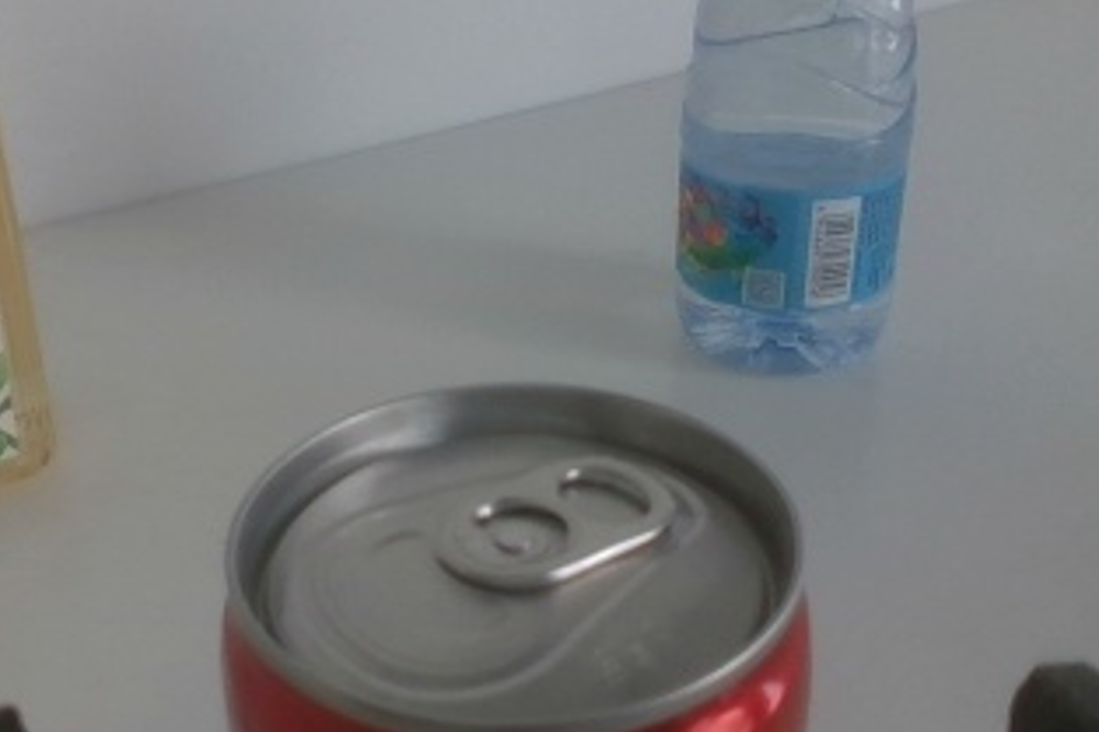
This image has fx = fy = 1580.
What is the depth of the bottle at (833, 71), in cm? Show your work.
Physical size ≈ 5.7 cm
Opposite edges: (694, 59), (911, 78)
Size in pixels = √((911 - 694)² + (78 - 59)²) = 218 px
Depth = focal length · physical size / size in pixels = 1580 · 5.7 / 218 = 41.3 cm
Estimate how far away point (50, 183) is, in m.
0.564
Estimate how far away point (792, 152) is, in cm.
42.0
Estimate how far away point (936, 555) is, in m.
0.385
